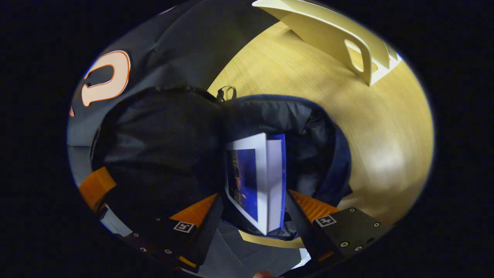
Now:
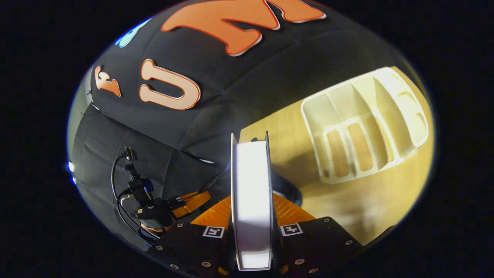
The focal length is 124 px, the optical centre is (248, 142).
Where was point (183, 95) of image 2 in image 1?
[114, 72]
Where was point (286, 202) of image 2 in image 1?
on the gripper
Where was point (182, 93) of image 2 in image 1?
[112, 71]
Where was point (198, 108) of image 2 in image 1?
[135, 84]
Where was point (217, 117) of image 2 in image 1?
[162, 86]
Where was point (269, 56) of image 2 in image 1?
out of view
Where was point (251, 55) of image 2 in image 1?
out of view
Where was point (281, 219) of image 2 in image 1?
on the gripper
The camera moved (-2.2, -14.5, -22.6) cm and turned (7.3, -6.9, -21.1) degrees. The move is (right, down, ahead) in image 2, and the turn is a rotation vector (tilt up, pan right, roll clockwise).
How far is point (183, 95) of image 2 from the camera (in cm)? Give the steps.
Match in image 1: (114, 72)
Lens distortion: too large to triangulate
Estimated depth ≈ 44.7 cm
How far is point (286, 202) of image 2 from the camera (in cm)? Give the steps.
Match in image 1: it moves with the camera, so can't triangulate
Estimated depth ≈ 11.0 cm
